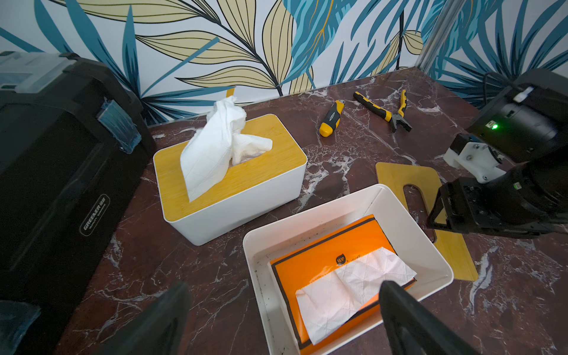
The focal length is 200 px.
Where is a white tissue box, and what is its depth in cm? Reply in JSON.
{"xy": [261, 184], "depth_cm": 28.2}
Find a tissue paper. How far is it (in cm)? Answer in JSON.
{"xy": [332, 298], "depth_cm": 21.4}
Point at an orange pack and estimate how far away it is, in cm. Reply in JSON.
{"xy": [296, 269], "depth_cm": 23.2}
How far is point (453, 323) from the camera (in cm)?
27.2
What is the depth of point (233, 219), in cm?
31.4
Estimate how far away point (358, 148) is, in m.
0.45
